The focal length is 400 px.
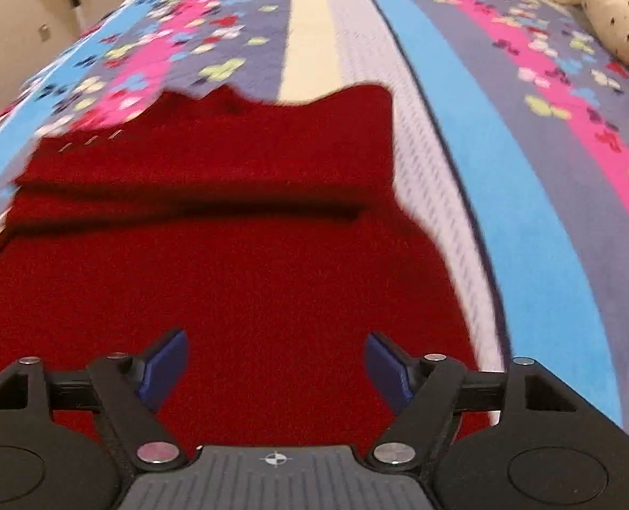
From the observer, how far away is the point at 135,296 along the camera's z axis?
30.7 centimetres

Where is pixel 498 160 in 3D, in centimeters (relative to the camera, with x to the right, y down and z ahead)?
(21.4, -10.7, 42.0)

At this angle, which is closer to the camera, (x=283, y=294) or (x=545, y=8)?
(x=283, y=294)

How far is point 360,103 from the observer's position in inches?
16.38

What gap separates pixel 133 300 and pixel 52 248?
12.7cm

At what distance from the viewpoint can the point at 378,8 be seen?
2.594 feet

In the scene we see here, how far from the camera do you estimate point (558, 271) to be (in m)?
0.32

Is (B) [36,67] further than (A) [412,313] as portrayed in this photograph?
Yes

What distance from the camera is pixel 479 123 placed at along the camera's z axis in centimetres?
46.9

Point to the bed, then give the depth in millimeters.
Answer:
(521, 184), 394 millimeters

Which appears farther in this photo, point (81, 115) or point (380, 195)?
point (81, 115)

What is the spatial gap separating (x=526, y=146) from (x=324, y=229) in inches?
11.85

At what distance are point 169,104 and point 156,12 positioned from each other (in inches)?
27.02

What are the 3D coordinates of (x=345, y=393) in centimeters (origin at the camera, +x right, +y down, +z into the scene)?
(2.1, 9.1, 25.3)

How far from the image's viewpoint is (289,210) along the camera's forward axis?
0.35 metres

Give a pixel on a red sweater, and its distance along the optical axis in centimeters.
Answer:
(201, 270), 32.1 centimeters

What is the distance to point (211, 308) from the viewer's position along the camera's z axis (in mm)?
298

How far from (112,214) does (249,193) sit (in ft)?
0.45

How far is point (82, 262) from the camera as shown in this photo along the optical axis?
13.00 inches
